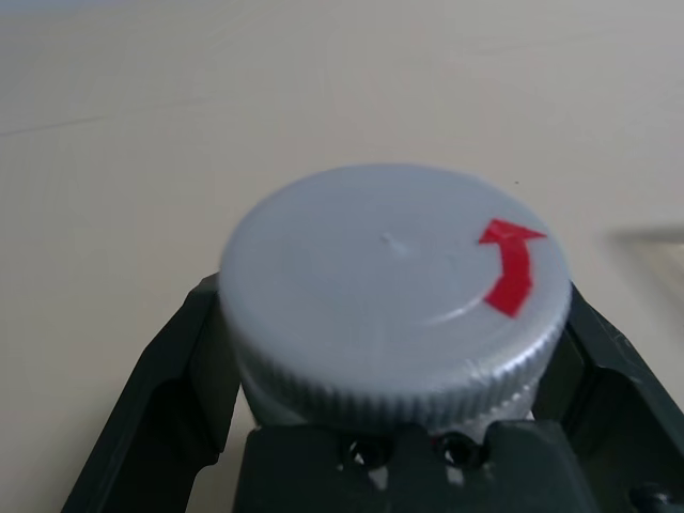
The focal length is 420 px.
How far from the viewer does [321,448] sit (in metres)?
0.063

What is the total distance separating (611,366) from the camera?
0.072m

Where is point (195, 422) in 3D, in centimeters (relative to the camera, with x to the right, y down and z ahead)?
(-3.1, 3.3, 8.5)

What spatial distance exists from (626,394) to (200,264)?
7.51 inches

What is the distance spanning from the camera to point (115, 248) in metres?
0.228

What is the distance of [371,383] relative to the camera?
62 mm

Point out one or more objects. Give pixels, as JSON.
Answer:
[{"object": "capped bottle", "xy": [395, 295]}]

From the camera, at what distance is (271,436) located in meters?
0.065

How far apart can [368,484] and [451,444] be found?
0.046ft

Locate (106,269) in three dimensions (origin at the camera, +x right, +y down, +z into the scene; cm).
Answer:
(-12.7, 0.5, 21.9)

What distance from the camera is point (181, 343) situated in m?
0.086

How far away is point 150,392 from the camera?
3.00 inches

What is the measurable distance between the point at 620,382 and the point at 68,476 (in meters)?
0.178

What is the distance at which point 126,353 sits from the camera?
7.40 inches
